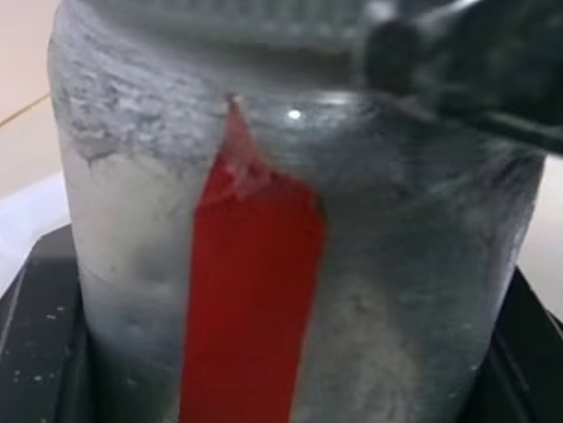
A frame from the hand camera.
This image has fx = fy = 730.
Straight-line distance, the silver-grey jar @ (125, 210) to the point at (495, 41): 2.9 centimeters.
distance from the point at (43, 320) to the point at (87, 227) is roughly 1.2 centimeters
The z-distance from the camera to the point at (476, 388) is 7.0 centimeters.
The silver-grey jar @ (125, 210) has a depth from the camera of 5.7 centimeters.
From the viewpoint of this photo, the point at (150, 25) is 5.1 centimeters away.
In camera coordinates, the point at (43, 320) has a depth of 6.6 centimeters.
